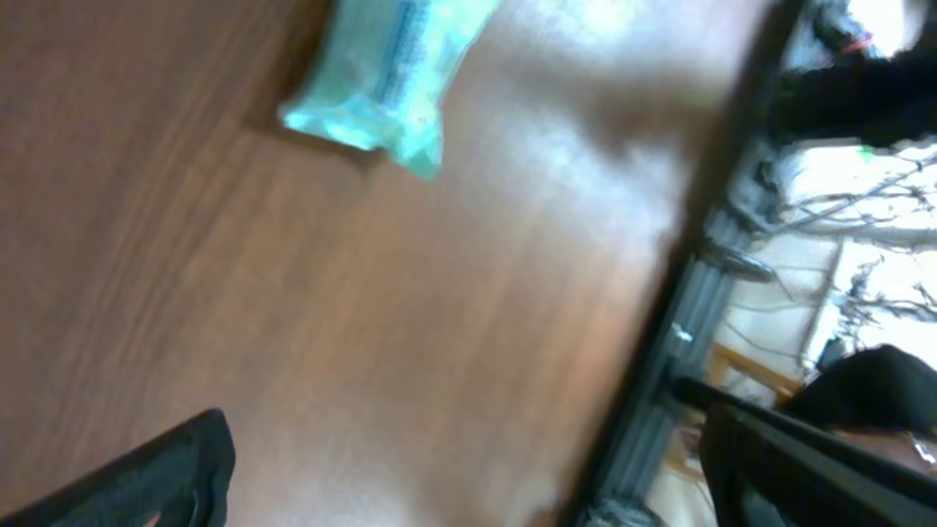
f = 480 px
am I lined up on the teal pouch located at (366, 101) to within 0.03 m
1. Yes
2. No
2. No
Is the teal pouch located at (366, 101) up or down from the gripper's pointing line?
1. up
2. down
1. up
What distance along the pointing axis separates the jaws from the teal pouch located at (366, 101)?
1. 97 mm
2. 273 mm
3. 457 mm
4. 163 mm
4. 163 mm
